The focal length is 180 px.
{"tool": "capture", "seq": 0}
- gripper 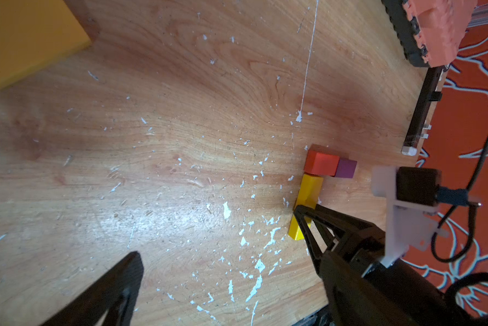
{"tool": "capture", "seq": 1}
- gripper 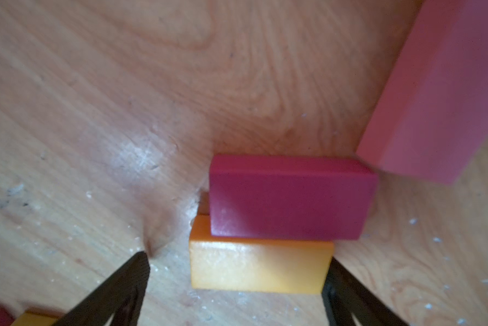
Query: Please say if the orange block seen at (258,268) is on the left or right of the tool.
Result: That's right.
